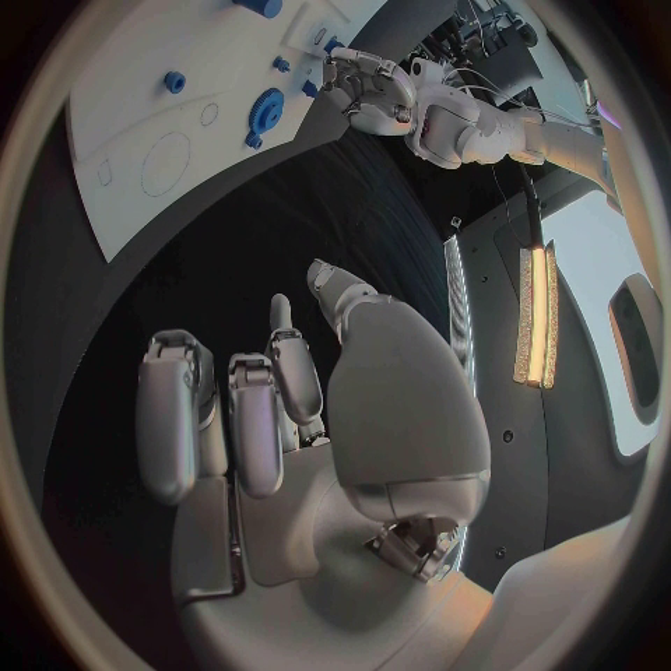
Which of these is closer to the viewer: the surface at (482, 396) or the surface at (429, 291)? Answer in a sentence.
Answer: The surface at (482, 396) is closer to the camera.
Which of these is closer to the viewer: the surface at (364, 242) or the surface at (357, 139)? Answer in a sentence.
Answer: The surface at (364, 242) is closer to the camera.
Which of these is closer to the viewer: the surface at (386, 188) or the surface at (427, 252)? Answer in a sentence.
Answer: The surface at (386, 188) is closer to the camera.
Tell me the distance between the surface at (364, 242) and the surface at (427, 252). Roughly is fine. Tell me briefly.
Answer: Approximately 1.2 m.
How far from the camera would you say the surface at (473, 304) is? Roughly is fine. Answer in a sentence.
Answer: The camera is 1.6 m from the surface at (473, 304).
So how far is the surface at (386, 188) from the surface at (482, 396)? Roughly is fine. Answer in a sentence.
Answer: I get 1.8 m.
